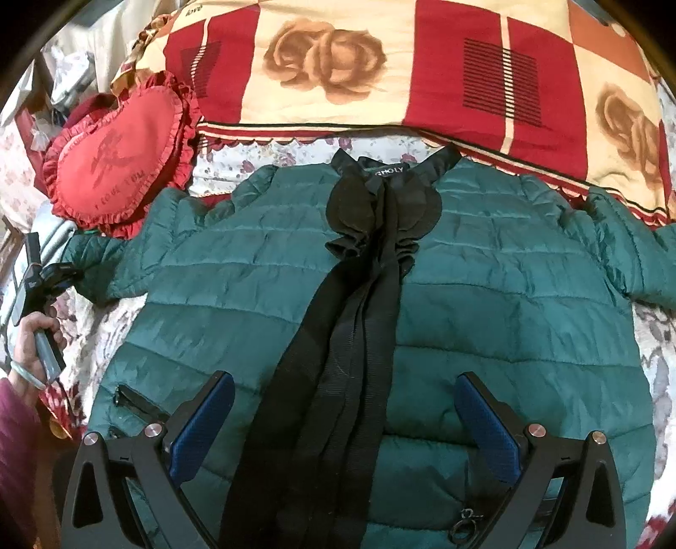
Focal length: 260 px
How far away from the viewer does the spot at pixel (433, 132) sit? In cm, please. 27.1 centimeters.
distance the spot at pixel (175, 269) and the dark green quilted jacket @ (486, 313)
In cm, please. 27.0 centimeters.
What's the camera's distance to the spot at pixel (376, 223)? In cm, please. 21.9 centimeters.
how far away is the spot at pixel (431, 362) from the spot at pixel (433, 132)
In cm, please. 29.6 centimeters.
